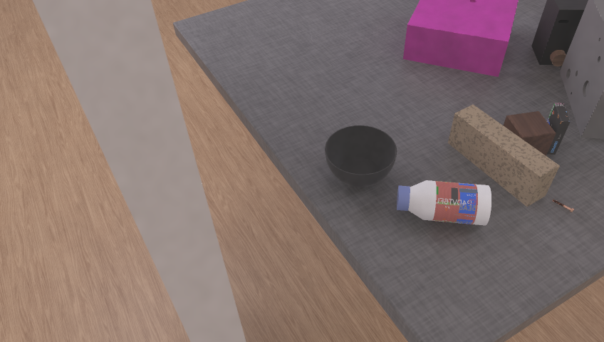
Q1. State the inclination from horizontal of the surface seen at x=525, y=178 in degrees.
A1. 90

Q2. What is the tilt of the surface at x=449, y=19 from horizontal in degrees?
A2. 0

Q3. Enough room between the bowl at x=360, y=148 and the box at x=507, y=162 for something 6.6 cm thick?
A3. Yes.

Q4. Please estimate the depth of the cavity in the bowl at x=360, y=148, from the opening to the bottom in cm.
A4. 4.2

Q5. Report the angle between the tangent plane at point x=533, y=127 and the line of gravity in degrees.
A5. 90

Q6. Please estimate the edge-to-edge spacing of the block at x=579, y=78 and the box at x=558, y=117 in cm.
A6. 4.3

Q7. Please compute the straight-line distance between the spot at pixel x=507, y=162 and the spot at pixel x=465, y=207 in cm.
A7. 9.5

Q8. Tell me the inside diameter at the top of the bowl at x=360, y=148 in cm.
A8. 9.0

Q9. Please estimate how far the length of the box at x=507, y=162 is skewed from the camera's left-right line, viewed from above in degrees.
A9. 59

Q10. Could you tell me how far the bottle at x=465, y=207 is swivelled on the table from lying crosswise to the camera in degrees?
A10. 9

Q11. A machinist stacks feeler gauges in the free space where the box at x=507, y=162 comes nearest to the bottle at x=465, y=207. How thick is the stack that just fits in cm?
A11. 4.3

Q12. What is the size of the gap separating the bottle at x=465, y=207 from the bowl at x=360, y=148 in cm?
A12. 2.3

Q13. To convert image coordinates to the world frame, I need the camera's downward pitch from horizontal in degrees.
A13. 46

